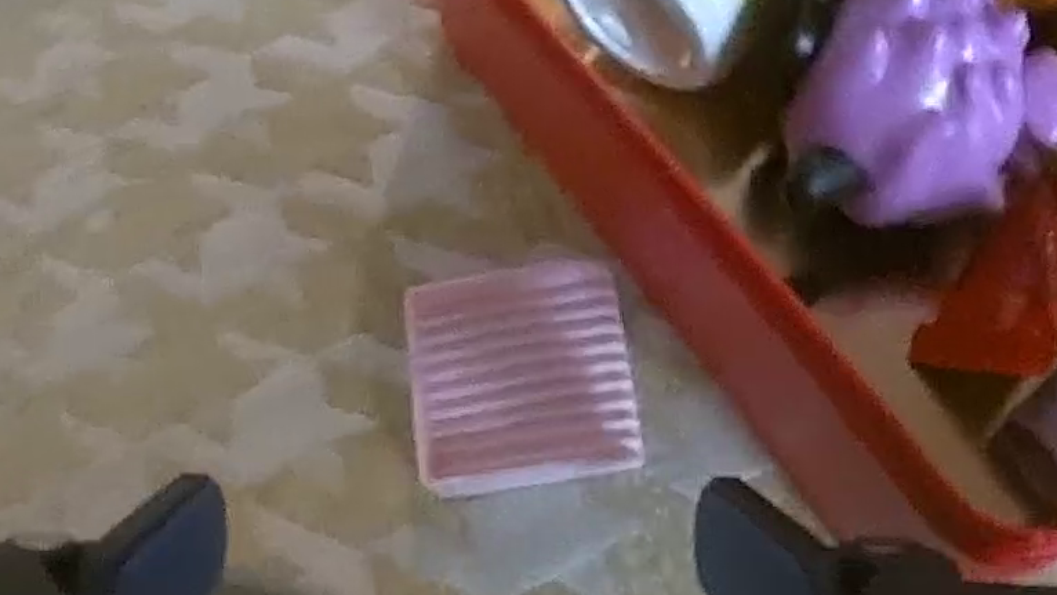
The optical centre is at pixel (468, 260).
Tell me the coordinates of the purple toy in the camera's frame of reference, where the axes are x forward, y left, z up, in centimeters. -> 15.5, -7.6, 2.8
